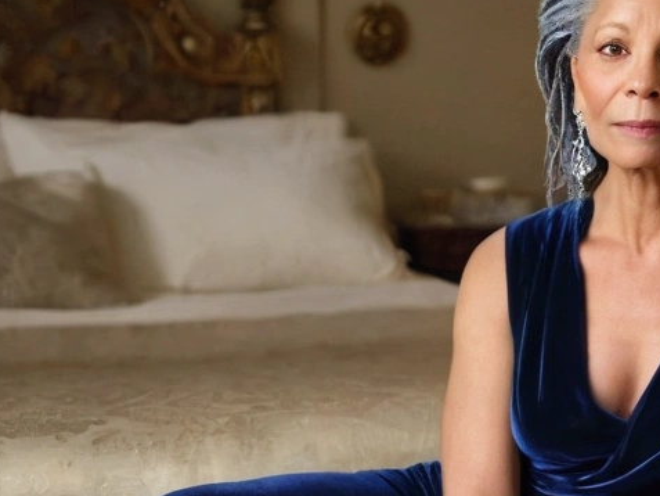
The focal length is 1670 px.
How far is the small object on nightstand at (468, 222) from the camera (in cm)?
463.7
